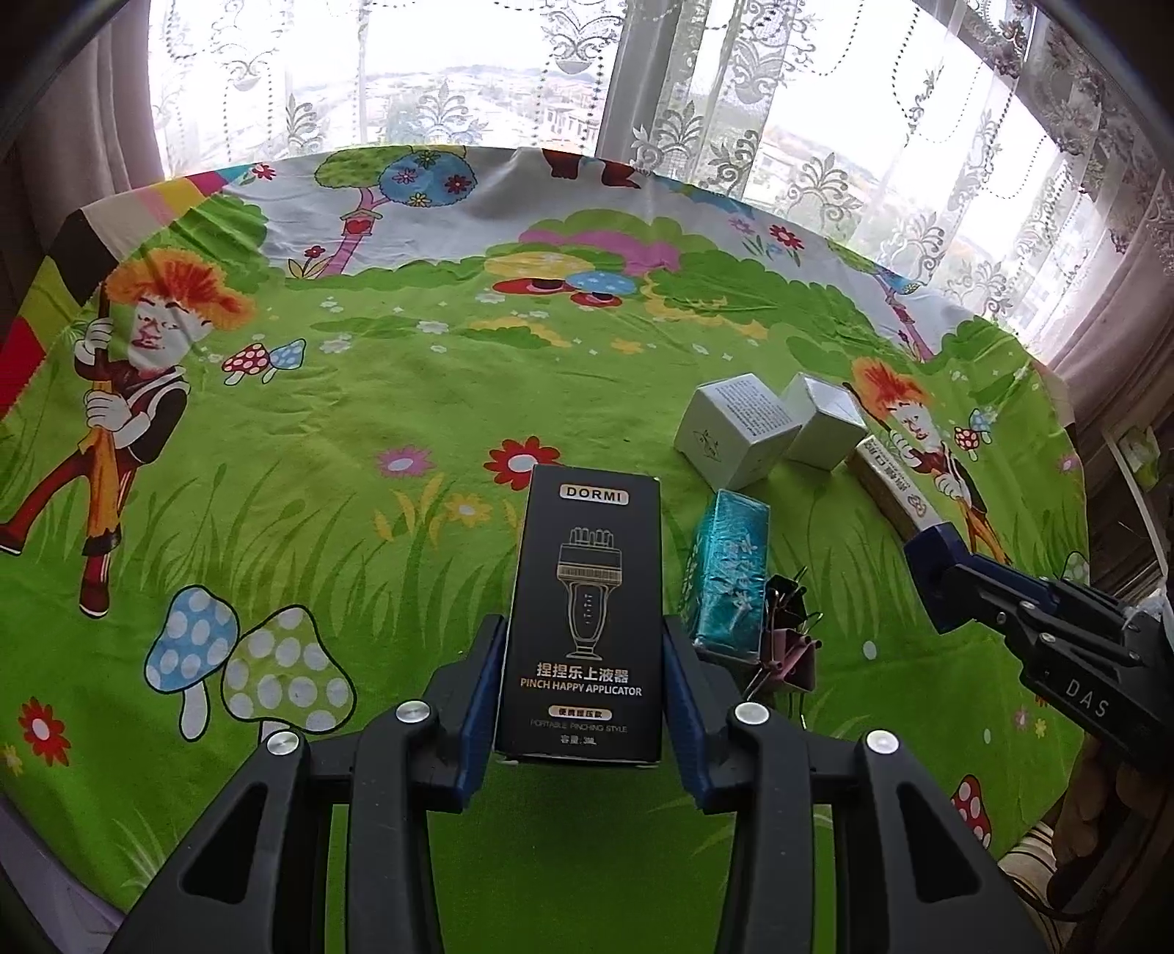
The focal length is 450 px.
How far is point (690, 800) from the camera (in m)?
0.135
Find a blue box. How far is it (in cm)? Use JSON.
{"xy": [723, 591], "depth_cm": 15.1}
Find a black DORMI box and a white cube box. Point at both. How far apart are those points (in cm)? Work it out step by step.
Black DORMI box: pixel (580, 677), depth ≈ 10.2 cm
White cube box: pixel (735, 428), depth ≈ 19.0 cm
Gap in the image plane ≈ 10.2 cm
Depth gap = 19.0 - 10.2 = 8.8 cm
Straight-line distance = sqrt(gap in the image plane^2 + depth gap^2) = sqrt(10.2^2 + 8.8^2) = 13.5 cm
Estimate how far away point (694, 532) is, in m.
0.202
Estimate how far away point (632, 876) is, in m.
0.117
